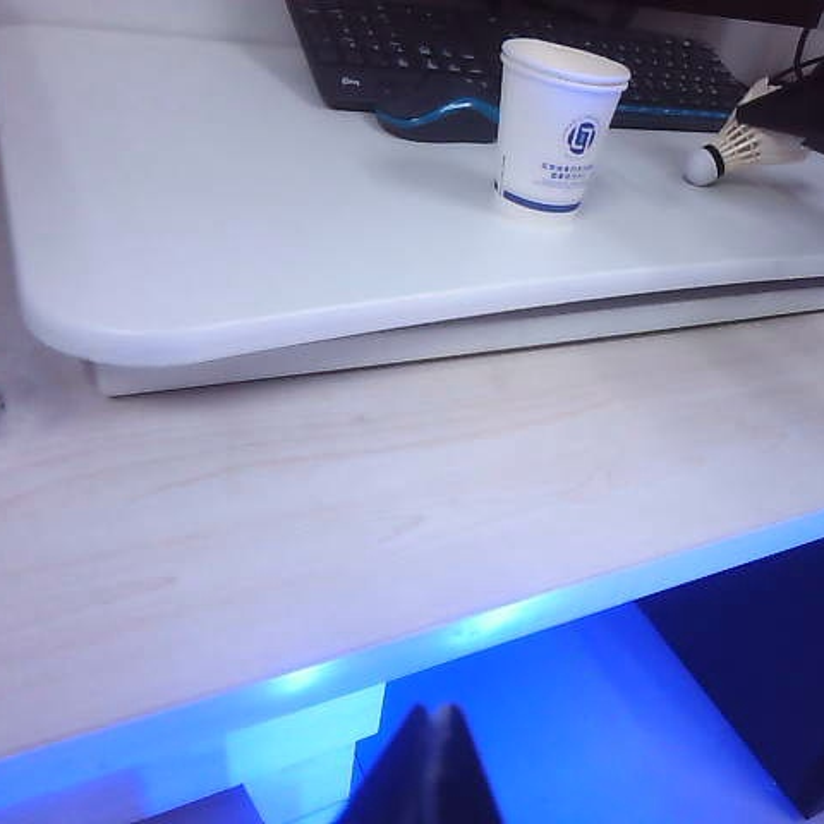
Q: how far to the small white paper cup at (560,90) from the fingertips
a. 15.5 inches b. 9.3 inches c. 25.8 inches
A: a.
